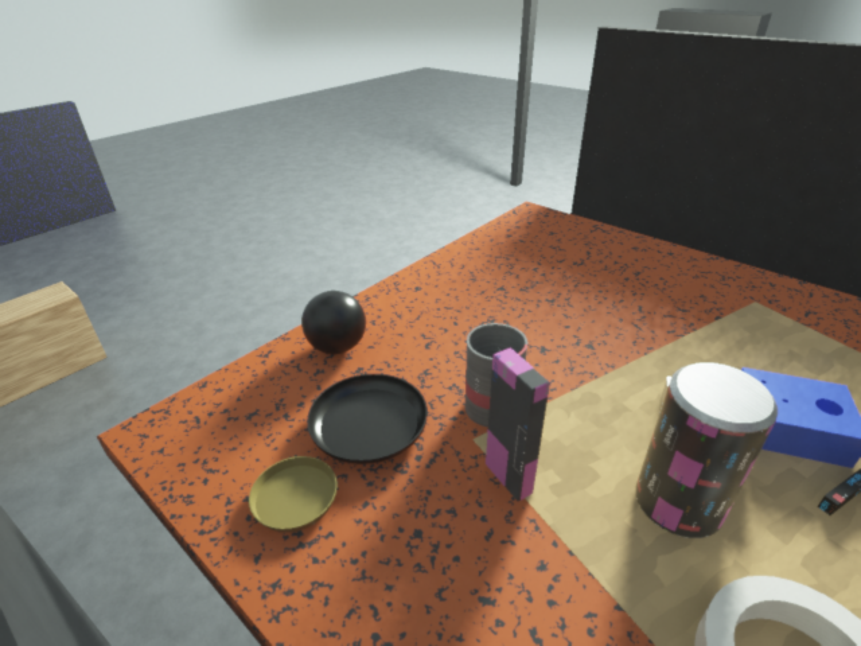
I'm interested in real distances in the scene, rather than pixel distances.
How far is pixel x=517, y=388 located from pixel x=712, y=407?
12cm.

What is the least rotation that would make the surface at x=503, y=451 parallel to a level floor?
90°.

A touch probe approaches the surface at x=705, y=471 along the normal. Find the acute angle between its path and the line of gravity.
90°.

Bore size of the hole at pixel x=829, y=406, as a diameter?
2cm.

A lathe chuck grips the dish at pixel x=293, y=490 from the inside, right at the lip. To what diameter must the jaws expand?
7cm.

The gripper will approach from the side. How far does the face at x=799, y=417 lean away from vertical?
90°.

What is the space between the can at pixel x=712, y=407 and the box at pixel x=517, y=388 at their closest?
8cm.

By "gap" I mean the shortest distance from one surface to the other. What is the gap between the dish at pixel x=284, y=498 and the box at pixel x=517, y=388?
13cm.

